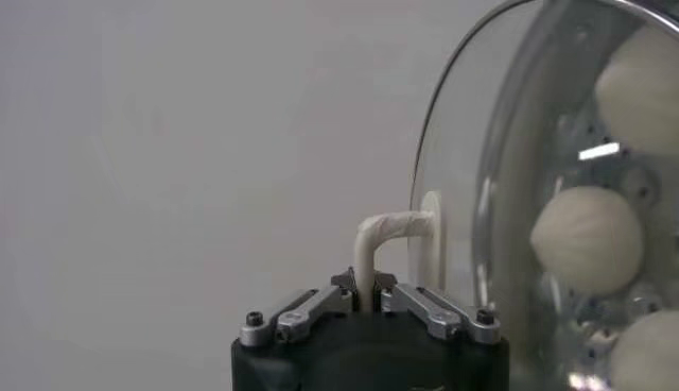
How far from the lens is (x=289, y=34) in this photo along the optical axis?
0.585m

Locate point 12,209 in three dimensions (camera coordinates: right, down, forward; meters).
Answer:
(-0.504, 0.020, 0.530)

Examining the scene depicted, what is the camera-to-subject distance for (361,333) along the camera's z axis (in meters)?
0.150

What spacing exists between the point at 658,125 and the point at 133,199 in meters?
0.604

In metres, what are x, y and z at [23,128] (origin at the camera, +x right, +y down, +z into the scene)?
(-0.505, -0.109, 0.549)

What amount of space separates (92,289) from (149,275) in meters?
0.086

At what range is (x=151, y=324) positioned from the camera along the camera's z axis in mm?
504

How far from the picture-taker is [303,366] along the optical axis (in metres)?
0.129

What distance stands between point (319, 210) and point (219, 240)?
15.9 centimetres

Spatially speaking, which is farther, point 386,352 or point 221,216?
point 221,216

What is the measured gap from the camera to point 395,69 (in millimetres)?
576

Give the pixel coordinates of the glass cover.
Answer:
(499, 159)

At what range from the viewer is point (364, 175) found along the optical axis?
548mm

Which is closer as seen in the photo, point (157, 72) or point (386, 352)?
point (386, 352)

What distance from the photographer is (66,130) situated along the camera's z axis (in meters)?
0.551

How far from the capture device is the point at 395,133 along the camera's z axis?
55.9 cm

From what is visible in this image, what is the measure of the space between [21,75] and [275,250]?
50.5cm

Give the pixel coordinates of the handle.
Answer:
(387, 230)
